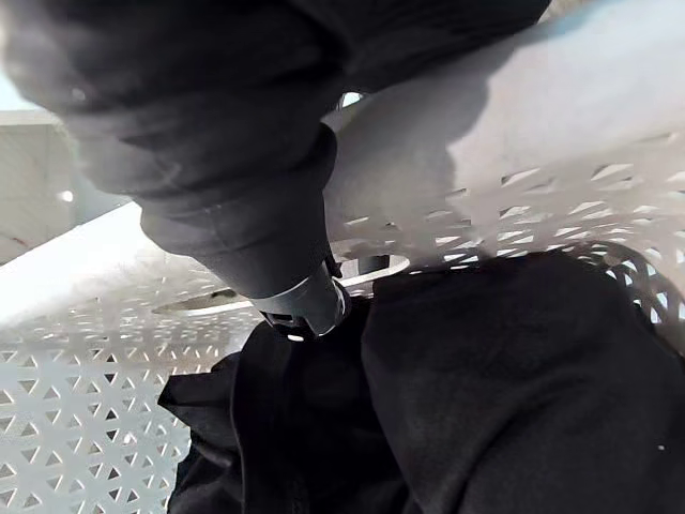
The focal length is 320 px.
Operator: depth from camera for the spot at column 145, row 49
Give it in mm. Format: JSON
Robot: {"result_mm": 36}
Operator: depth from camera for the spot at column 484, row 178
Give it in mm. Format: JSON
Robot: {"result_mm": 69}
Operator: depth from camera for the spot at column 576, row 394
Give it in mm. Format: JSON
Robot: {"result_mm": 97}
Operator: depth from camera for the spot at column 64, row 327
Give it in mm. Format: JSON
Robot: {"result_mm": 162}
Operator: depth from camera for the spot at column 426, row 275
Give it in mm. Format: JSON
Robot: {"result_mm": 135}
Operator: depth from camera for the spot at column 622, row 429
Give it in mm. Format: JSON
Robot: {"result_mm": 92}
